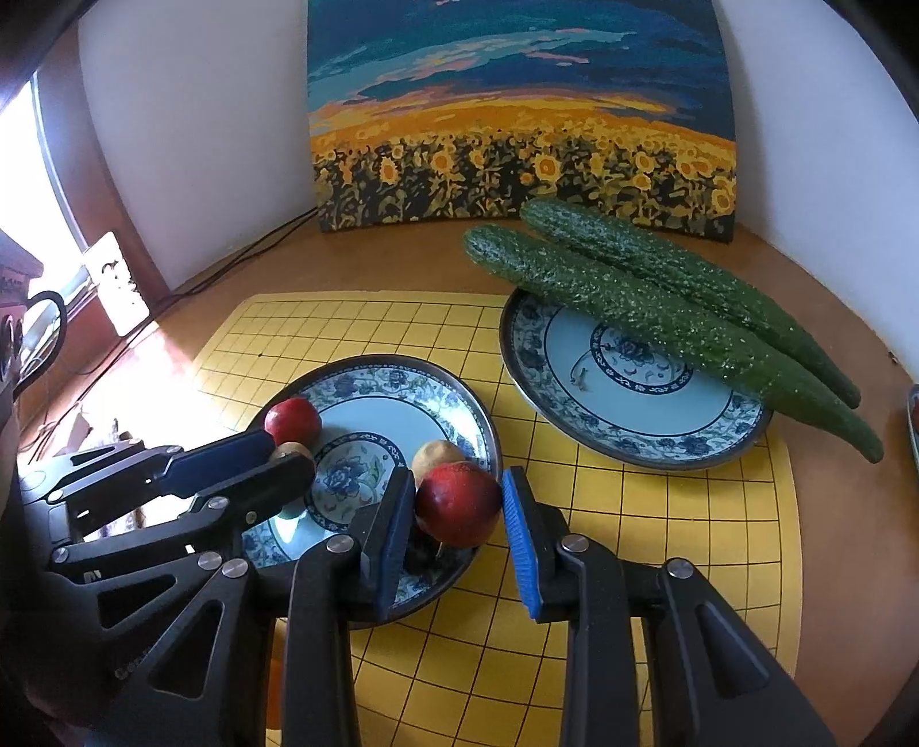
(1) From what you can see, is the red fruit at (458, 501) too wide to fit between fingers opened to 1.8 cm? True or false?
Solution: True
(2) In camera-relative terms, what left/right, up/down and forward/back movement carries the red fruit at (458, 501) to the position of the fruit plate at (636, 405)?
Solution: Right: 9.3 cm / up: 2.8 cm / forward: 5.6 cm
(3) right or left: where does the fruit plate at (636, 405) have to go to get to the sunflower painting at (445, 107)?
Solution: Left
(4) On screen, must the red fruit at (458, 501) move down or up to reach the sunflower painting at (445, 107)?
Solution: Up
(5) Okay, so there's the red fruit at (458, 501). Is the sunflower painting at (445, 107) farther from the camera than that, or closer?
Solution: Farther
